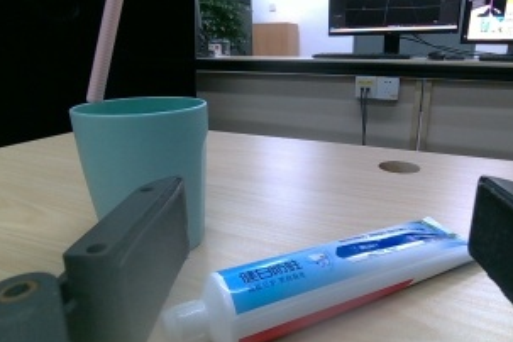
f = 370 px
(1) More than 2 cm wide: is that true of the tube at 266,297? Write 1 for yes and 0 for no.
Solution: 1
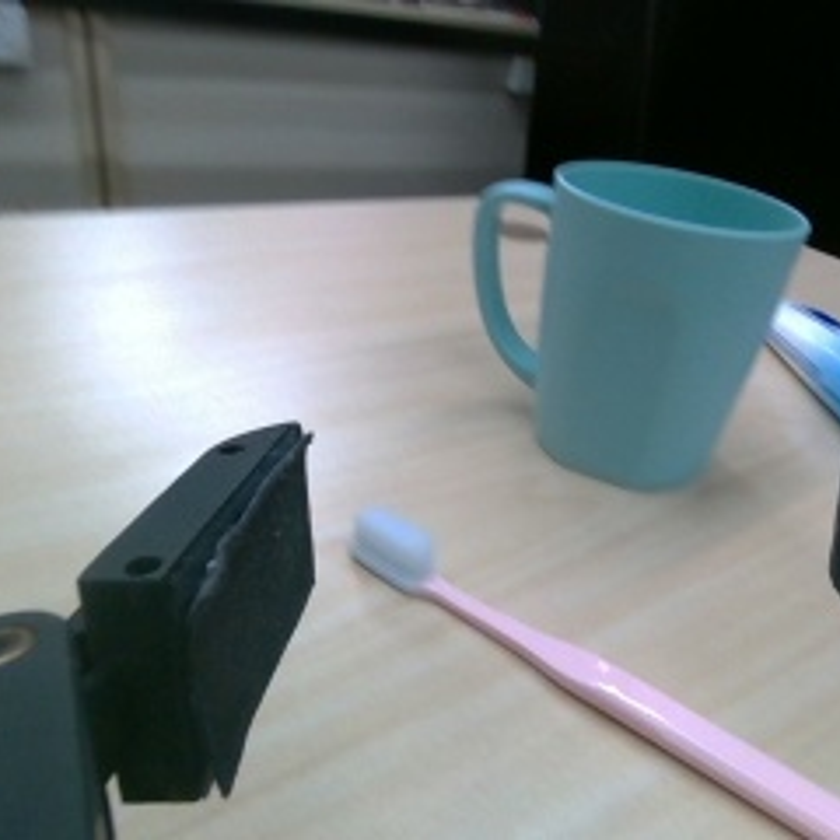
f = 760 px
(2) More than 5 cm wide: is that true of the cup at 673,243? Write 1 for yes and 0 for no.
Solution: 1
